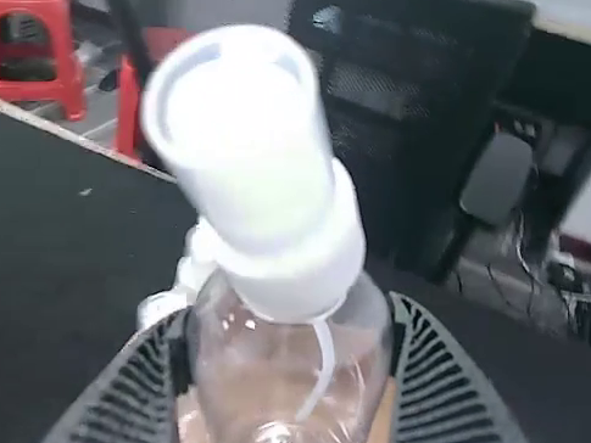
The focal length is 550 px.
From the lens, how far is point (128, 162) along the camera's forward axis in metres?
0.50

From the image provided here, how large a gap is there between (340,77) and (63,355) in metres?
0.39

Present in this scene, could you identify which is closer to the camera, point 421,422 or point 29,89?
point 421,422

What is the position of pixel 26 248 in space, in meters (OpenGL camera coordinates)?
(-0.196, -0.020, -0.410)

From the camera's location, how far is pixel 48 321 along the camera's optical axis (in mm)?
365

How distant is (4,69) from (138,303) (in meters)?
1.37

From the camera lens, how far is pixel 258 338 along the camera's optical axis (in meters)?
0.10

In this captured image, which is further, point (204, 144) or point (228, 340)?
point (228, 340)

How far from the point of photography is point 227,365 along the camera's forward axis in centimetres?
10.7

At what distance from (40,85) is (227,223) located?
5.175 feet

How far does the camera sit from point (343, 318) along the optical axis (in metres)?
0.10

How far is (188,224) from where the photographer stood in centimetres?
45.4

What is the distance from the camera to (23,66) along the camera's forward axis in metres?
1.52

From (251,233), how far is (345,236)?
0.02 meters

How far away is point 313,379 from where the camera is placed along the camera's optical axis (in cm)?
10.1

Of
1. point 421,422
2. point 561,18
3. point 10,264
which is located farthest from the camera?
point 561,18

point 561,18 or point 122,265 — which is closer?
point 122,265

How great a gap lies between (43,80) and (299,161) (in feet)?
5.30

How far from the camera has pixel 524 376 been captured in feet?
1.25

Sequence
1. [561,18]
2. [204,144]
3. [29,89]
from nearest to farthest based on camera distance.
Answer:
[204,144] < [561,18] < [29,89]

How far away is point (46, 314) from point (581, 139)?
51.12 inches

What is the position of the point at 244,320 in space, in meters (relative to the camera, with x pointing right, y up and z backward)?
(-0.009, -0.018, -0.102)

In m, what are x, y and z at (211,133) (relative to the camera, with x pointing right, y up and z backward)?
(-0.010, 0.011, -0.068)
